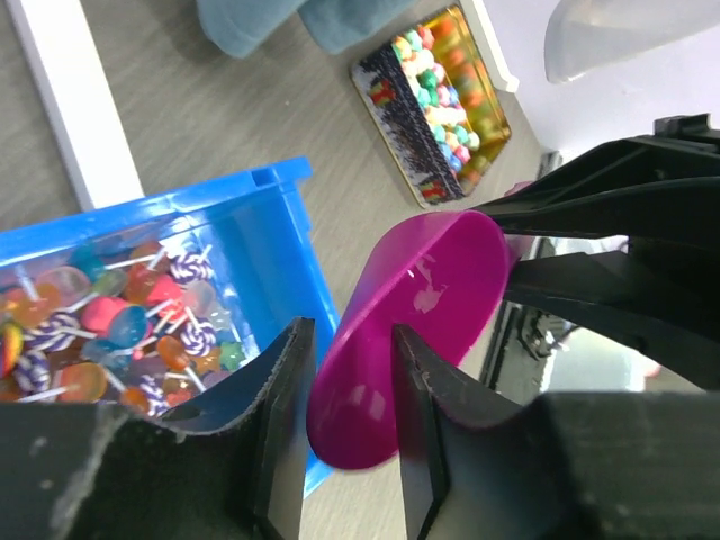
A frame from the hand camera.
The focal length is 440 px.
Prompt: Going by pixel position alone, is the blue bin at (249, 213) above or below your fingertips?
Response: The blue bin at (249, 213) appears above the fingertips in the picture.

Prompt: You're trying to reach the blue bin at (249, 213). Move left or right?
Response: Pretty sure it's left.

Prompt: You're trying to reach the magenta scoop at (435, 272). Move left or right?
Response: Pretty sure it's right.

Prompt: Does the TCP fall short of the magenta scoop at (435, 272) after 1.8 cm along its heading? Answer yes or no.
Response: yes

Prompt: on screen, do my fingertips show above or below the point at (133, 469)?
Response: In the camera image, the fingertips are above the point at (133, 469).

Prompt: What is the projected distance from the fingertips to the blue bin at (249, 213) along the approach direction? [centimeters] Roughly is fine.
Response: 14 cm.

